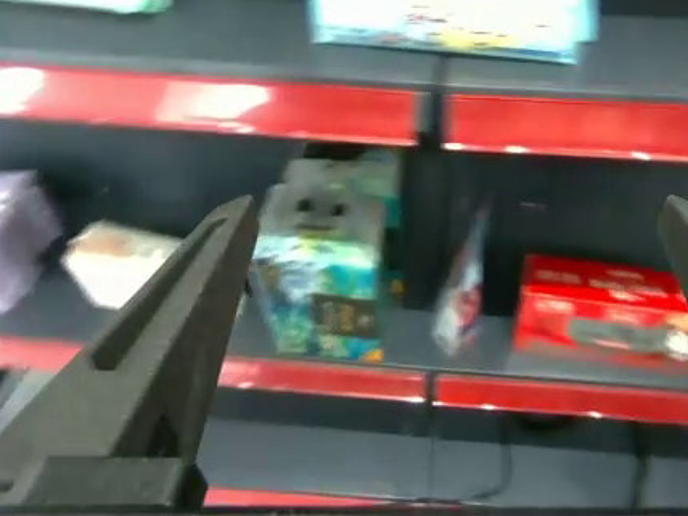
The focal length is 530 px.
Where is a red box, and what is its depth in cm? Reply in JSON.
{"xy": [608, 315], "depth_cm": 62.1}
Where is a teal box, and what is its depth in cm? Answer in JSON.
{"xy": [317, 274], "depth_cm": 55.1}
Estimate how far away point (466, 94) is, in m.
0.38
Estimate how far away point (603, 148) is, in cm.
38.0
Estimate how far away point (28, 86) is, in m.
0.40
